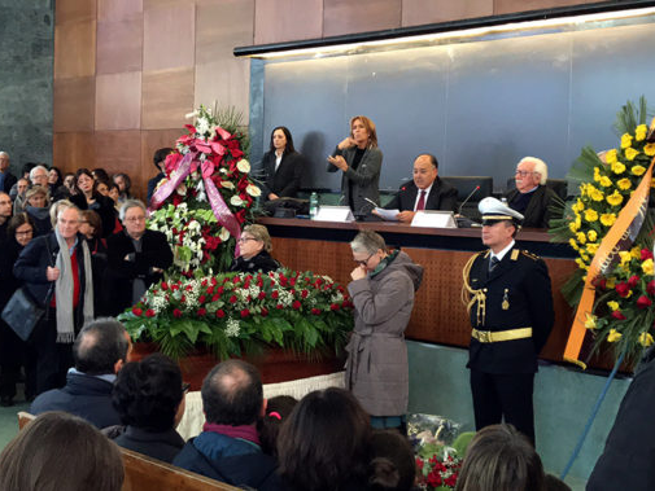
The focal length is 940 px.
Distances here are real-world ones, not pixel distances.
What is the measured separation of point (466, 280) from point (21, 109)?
8.82 meters

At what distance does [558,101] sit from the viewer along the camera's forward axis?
8086mm

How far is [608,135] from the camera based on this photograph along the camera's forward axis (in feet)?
25.2

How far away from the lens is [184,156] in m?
7.35

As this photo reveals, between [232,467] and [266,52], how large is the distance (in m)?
7.51

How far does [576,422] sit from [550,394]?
0.21 metres

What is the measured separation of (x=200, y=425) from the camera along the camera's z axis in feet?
16.2

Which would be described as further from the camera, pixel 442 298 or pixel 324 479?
pixel 442 298

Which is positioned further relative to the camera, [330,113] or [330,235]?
[330,113]

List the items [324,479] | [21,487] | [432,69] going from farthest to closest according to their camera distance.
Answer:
[432,69] > [324,479] > [21,487]

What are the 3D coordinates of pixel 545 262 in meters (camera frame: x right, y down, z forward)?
(1.21, 0.09, 5.26)

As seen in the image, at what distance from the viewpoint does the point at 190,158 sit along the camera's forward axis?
729 centimetres

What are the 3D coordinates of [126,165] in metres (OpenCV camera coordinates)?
(-2.48, -0.99, 11.49)

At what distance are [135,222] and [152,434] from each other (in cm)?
351

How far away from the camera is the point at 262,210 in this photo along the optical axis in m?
7.37

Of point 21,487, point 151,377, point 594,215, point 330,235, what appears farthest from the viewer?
point 330,235

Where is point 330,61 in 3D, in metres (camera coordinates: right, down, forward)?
(0.03, -1.93, 9.81)

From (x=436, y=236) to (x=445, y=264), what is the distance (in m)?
0.20

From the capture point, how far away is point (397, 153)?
9.26 meters

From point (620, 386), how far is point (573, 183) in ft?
10.2

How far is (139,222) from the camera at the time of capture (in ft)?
20.7

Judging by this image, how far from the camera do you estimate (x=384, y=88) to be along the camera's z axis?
936 cm

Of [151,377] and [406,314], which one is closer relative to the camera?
[151,377]
